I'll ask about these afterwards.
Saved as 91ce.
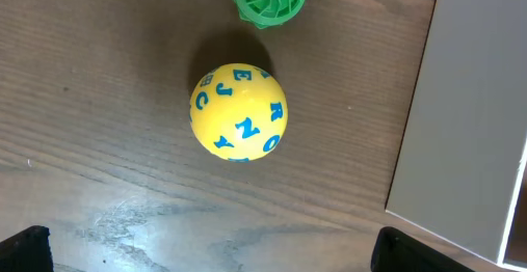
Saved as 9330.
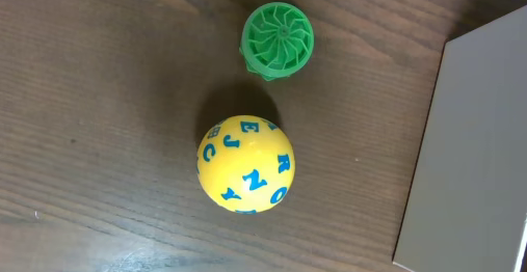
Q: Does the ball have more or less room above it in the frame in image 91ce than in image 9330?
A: less
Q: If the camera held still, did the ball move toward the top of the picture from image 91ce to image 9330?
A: no
